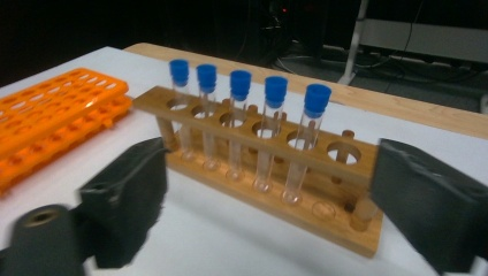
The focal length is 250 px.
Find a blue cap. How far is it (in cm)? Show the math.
Position in the image: (205, 69)
Endpoints: (206, 64), (206, 92)
Size in the image = 92 - 64 = 28 px
Physical size ~ 2.2 cm
Distance from the camera = focal length * physical size / size in the image = 250 * 2.2 / 28 = 19.6 cm
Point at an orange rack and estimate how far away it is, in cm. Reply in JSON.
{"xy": [60, 112], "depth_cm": 30.8}
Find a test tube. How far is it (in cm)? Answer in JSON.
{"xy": [318, 94], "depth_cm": 15.4}
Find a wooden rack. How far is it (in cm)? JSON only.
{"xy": [336, 212], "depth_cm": 21.7}
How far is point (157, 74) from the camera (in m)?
0.479
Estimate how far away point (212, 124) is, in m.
0.206
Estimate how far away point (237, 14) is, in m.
1.454
